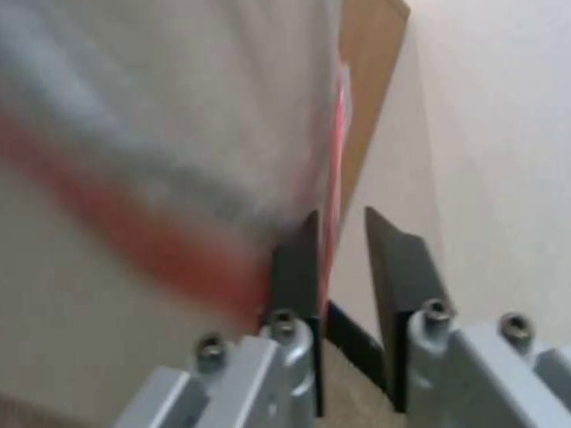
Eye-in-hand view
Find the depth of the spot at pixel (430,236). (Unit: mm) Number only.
571
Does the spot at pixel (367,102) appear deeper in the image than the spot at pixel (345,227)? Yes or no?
no
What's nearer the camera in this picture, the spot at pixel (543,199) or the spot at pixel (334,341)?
spot at pixel (543,199)
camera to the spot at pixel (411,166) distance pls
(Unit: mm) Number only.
577
